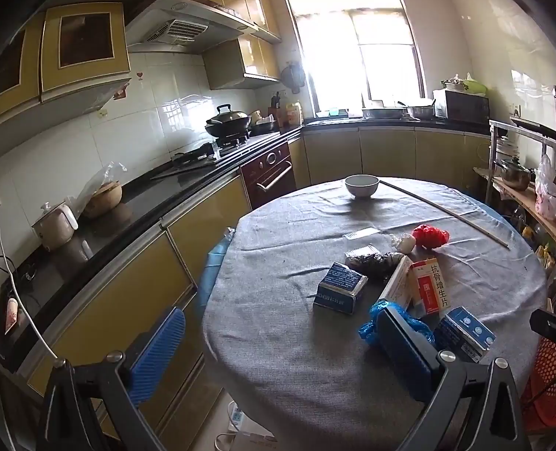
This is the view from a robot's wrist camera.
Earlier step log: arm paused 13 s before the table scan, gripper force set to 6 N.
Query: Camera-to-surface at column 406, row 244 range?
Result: about 40.8 centimetres
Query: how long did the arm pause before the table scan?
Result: 13 s
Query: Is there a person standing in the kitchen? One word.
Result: No
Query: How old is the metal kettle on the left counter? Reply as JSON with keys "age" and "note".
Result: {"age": null, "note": "can't tell the kettle's age from a photo"}
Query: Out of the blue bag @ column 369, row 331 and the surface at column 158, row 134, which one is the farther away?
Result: the surface at column 158, row 134
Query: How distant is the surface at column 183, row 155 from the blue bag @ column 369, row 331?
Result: about 100.5 centimetres
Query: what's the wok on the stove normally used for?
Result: It's used for cooking food, such as stir-frying, over a burner.
